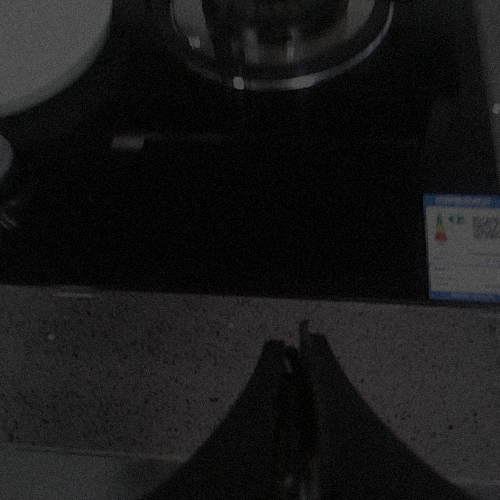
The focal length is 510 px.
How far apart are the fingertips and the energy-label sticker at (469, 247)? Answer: The energy-label sticker at (469, 247) is 20.4 centimeters away.
